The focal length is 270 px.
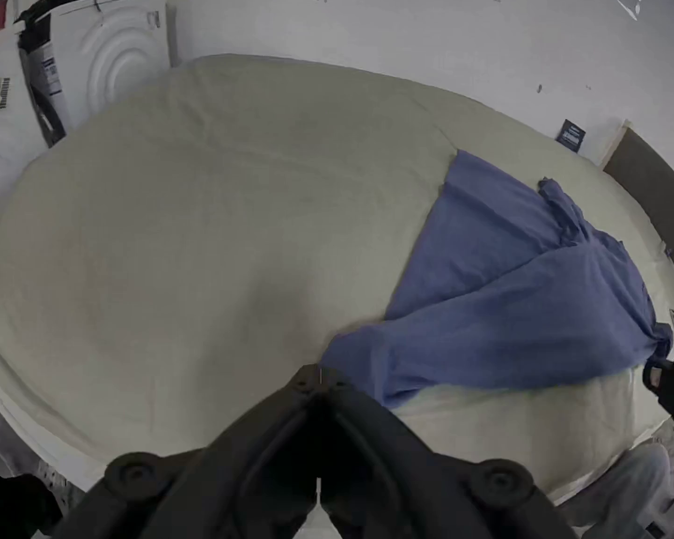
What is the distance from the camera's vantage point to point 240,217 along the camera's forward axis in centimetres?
24.5

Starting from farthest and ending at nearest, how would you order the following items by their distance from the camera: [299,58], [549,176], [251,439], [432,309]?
[299,58], [549,176], [432,309], [251,439]

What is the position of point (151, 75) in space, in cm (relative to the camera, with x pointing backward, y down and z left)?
(-63.4, -71.2, 67.5)

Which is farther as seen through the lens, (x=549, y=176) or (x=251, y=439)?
(x=549, y=176)

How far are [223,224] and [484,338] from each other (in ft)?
0.869

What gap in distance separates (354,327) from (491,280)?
165mm

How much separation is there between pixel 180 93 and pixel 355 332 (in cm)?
62.4

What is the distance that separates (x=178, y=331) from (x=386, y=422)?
0.546ft

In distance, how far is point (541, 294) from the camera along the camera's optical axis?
251 millimetres

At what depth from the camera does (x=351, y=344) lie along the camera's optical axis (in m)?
0.188

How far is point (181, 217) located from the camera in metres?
0.233

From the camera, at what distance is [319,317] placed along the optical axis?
0.201 m

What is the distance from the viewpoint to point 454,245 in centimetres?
27.5

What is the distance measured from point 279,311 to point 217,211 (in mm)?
127

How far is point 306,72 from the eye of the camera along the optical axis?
0.644m

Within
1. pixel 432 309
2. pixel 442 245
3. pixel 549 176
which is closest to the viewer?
pixel 432 309

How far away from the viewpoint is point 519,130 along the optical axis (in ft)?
2.390

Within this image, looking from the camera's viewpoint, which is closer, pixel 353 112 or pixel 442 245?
pixel 442 245

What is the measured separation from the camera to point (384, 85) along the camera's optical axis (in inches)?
26.22

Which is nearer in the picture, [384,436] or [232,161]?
[384,436]

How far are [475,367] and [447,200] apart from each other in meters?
0.213

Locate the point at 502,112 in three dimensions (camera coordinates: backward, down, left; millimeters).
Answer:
(-861, -653, -717)

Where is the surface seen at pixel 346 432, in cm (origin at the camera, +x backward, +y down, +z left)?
(-7.5, 5.2, -0.3)
